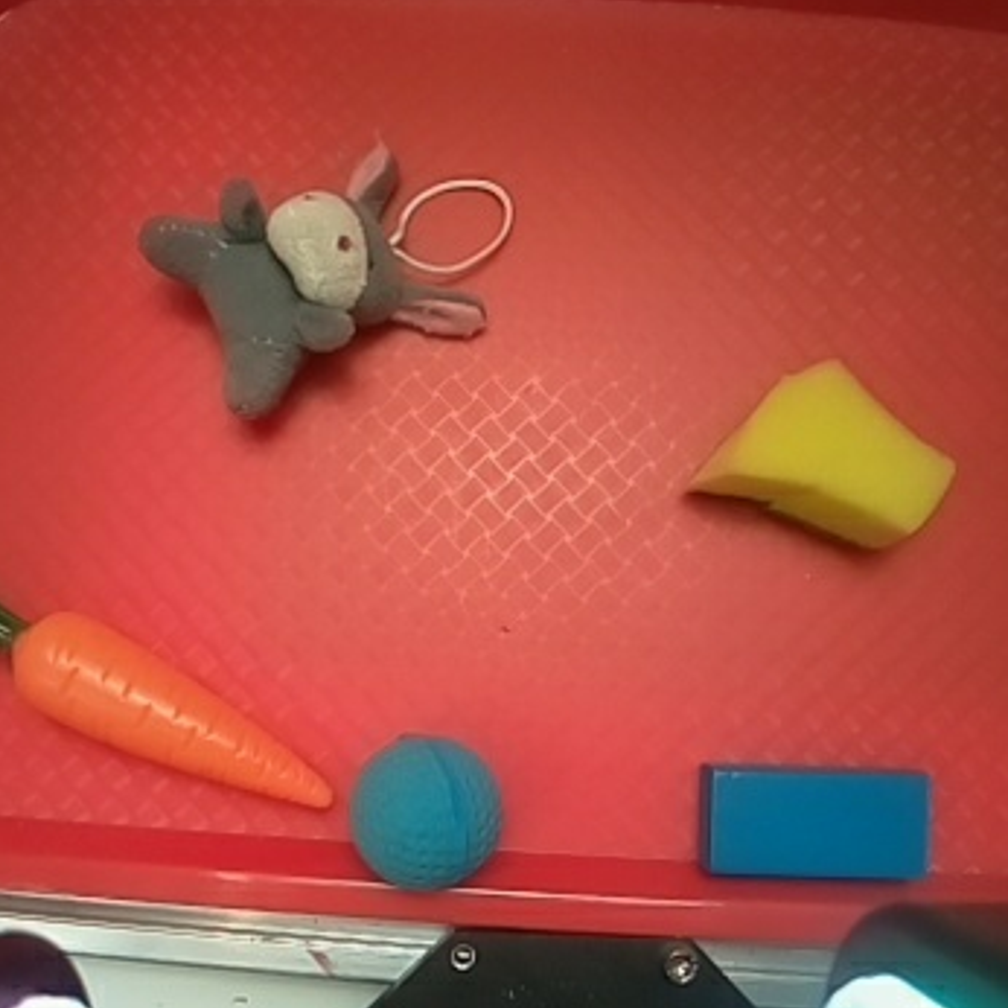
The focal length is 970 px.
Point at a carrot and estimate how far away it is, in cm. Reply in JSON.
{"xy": [129, 700], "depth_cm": 26.8}
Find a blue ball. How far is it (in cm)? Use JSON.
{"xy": [426, 814], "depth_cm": 25.0}
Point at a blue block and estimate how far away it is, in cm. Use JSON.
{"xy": [814, 825], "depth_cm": 26.8}
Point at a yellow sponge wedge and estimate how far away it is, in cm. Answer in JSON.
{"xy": [825, 464], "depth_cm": 26.3}
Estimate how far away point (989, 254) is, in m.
0.29
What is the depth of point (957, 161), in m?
0.29
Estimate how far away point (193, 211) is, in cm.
29.3
